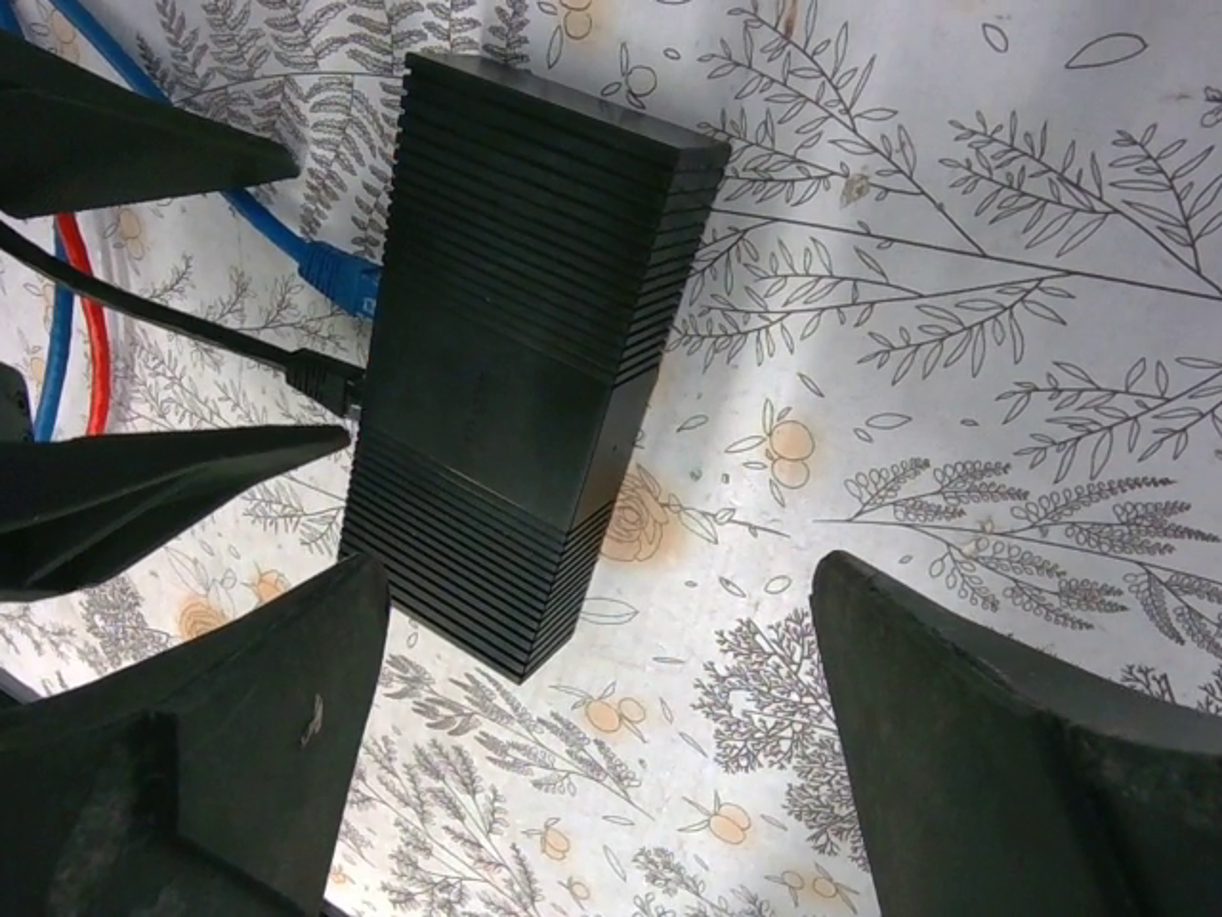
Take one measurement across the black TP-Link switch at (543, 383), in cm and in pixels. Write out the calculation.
Actual span ≈ 6.8 cm
Opposite edges: (375, 329), (642, 416)
Span in the image = √((642 - 375)² + (416 - 329)²) = 281 px
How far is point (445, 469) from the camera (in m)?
0.21
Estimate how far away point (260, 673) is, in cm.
9.5
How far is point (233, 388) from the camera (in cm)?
27.4
